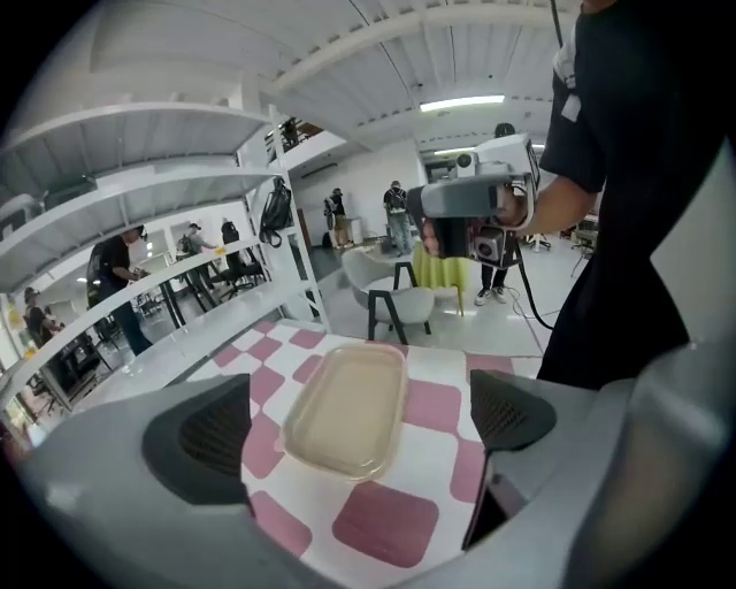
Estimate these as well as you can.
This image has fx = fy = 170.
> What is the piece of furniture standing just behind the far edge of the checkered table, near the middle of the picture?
It is a light grey chair with dark armrests.
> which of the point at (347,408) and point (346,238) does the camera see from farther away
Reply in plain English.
Comparing the point at (347,408) with point (346,238), the object at greater depth is point (346,238).
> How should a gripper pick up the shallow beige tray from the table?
Grip it gently by its opposite sides and keep it level so the thin walls don't bend.
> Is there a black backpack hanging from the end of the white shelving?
Yes, there is.
